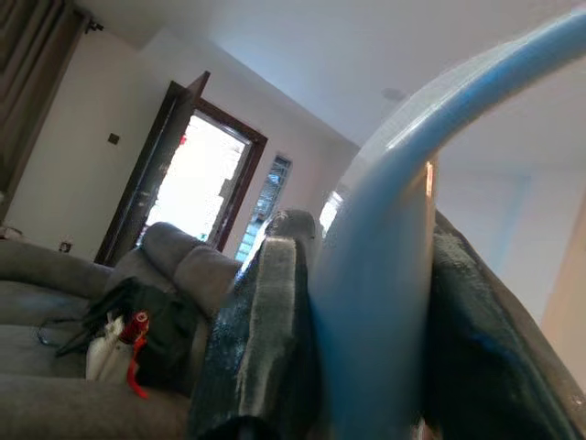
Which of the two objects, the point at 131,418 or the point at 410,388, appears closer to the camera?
the point at 410,388

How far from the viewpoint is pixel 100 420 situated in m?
0.810

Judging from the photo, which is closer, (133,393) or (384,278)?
(384,278)

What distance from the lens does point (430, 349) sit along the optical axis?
2.35 inches

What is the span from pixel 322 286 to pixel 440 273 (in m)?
0.020

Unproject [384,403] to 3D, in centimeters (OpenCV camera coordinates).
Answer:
(1.6, 3.2, 6.2)

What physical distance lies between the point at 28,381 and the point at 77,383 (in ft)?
0.317

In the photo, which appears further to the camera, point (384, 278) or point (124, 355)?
point (124, 355)

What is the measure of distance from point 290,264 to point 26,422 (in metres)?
0.980

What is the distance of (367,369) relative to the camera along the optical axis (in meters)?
0.061

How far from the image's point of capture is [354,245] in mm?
57

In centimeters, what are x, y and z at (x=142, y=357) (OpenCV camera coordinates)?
(-37.3, 36.2, 93.0)

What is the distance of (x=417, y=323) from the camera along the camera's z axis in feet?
0.199

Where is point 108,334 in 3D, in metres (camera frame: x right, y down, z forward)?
(-0.529, 0.350, 1.075)

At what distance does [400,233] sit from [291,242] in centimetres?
2.4

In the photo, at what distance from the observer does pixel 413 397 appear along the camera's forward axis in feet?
0.206

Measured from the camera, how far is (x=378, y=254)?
0.057m

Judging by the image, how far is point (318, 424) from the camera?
69 mm

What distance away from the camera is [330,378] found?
0.202 ft

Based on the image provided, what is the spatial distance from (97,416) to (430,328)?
97.5 cm
